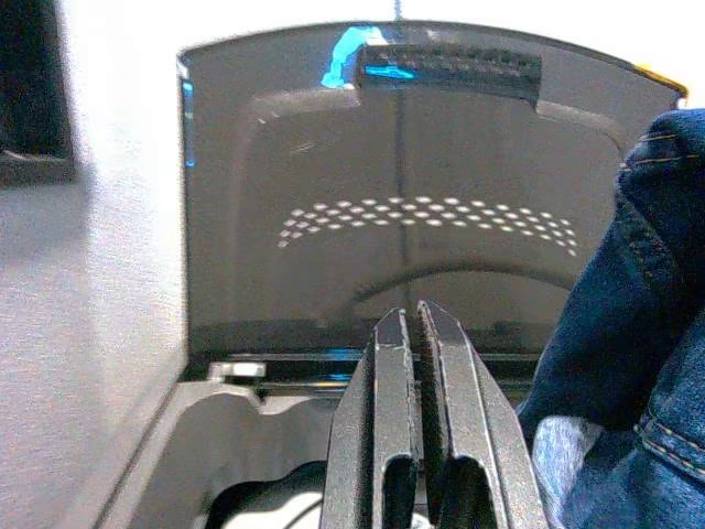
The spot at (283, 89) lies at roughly 36.4 centimetres from the camera.
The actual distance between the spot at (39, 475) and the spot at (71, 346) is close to 12.8 centimetres.
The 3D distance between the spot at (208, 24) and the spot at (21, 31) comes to 16.4 centimetres.
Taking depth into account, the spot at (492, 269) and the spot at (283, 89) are 24.3 centimetres apart.
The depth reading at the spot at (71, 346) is 49.1 centimetres.
